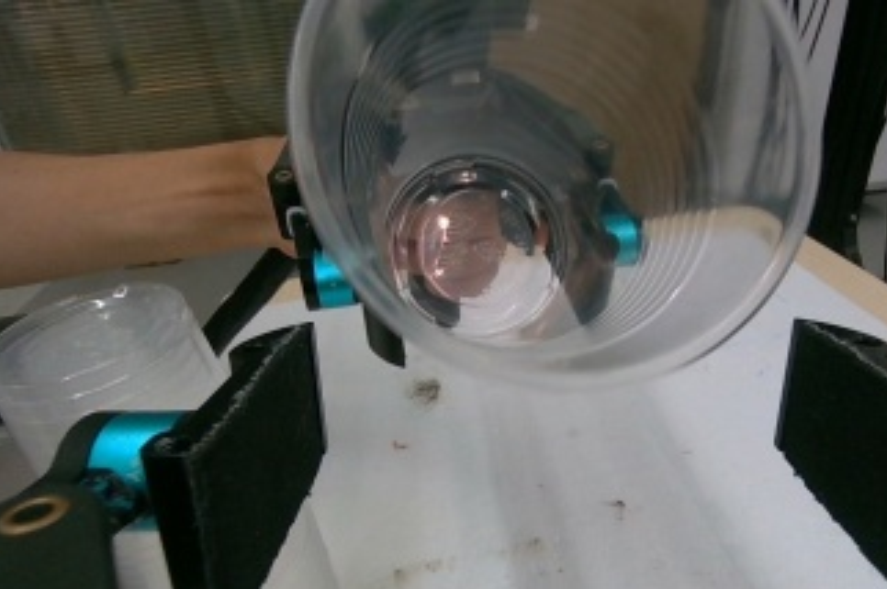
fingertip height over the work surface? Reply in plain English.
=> I'd estimate 7 in.
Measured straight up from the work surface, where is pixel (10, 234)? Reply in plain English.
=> It's 6 in up.
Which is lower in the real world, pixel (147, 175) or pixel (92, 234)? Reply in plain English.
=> Pixel (92, 234) is lower.
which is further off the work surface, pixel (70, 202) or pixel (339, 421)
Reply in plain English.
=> Pixel (70, 202) is higher.
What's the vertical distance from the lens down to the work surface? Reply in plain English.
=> It's 10 in up.
